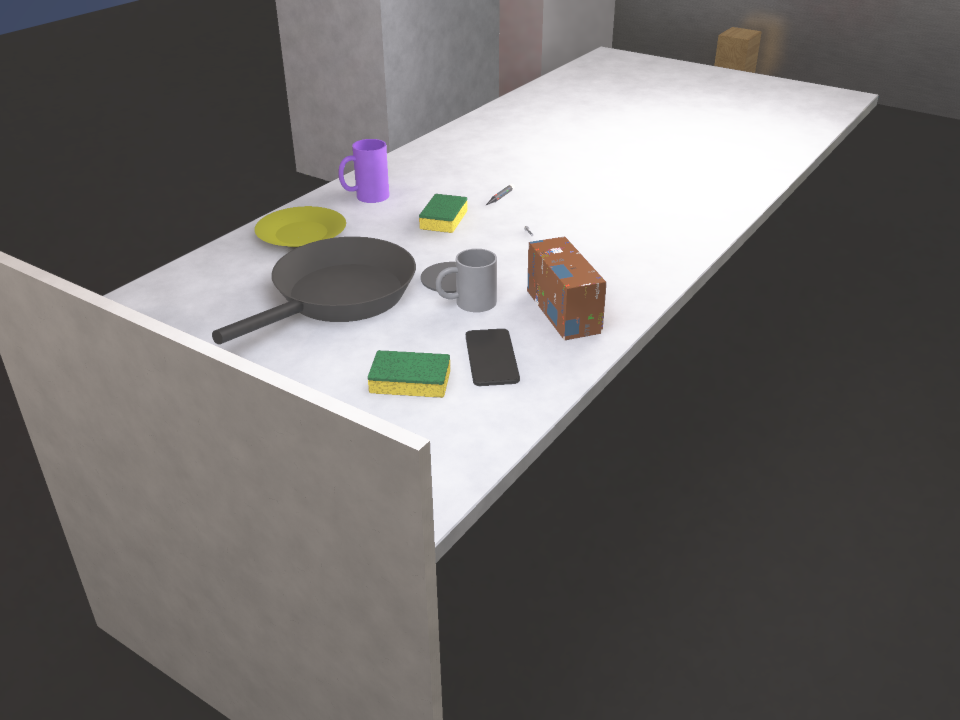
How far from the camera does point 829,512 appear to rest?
6.781 feet

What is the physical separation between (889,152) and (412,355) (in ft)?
10.34

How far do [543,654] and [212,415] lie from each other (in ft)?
2.92

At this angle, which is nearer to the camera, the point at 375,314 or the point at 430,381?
the point at 430,381

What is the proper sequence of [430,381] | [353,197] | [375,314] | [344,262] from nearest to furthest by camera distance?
[430,381] < [375,314] < [344,262] < [353,197]

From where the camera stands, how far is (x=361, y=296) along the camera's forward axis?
155.3 cm

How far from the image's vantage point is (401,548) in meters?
1.06

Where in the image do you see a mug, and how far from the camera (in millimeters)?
(368, 171), 1831 millimeters

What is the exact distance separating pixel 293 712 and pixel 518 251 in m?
0.87

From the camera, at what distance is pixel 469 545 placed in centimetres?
198.9

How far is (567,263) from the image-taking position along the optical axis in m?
1.46

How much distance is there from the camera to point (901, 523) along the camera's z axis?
6.683 ft

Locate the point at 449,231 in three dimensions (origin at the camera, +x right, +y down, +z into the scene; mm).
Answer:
(-58, -243, 1752)

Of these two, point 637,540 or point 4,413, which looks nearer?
point 637,540

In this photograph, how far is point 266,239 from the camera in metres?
1.70

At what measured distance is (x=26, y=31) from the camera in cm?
542.7

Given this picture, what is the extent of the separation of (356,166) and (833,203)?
2.21m

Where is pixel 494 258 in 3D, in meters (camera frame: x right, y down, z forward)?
(0.024, -0.165, 1.506)
